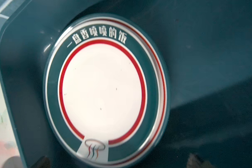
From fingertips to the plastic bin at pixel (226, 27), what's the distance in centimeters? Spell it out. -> seventeen centimetres
